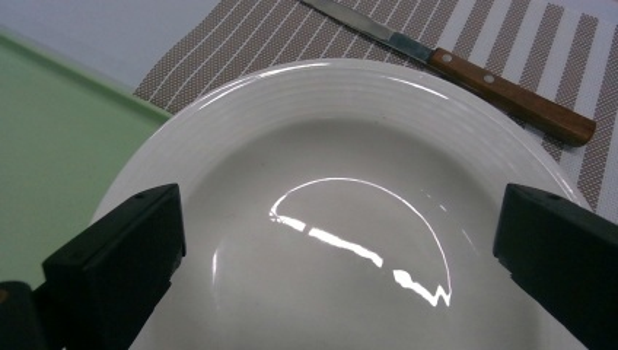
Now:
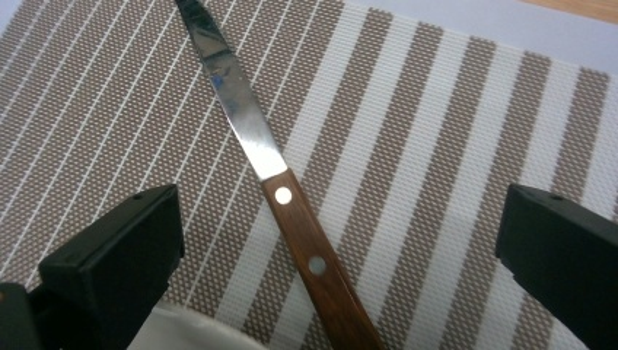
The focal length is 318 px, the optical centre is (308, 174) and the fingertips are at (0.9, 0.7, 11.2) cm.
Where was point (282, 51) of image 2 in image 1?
[419, 19]
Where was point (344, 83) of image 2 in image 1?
[469, 22]
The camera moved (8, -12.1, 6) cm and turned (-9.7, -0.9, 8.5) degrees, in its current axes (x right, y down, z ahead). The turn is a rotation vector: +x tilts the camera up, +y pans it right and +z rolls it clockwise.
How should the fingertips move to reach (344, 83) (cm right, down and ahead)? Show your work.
Match in image 1: (469, 22)
Lens distortion: small
Without the rotation = (469, 22) rotated by (9.7, 0.9, -8.5) degrees = (462, -79)
Parallax in y = -79 - 83 = -162 px
Pixels from centre = -79 - 174 = -253 px
Depth = (focal length * move down - pixels from centre * move ahead) / parallax = (318 * (-12.1) - (-253) * 6) / (-162) = (-3847.8 - (-1518)) / (-162) = -2329.8 / (-162) = 14.4 cm
Right of the camera = (x - centre x) * depth / focal length = (344 - 308) * 14.4 / 318 = 1.6 cm
Down from the camera = (y - centre y) * depth / focal length = (83 - 174) * 14.4 / 318 = -4.1 cm
From the fingertips = (right, down, depth) - fingertips = (1.6, -4.1, 14.4) - (0.9, 0.7, 11.2) = (0.7, -4.8, 3.2) cm
Between the fingers? no
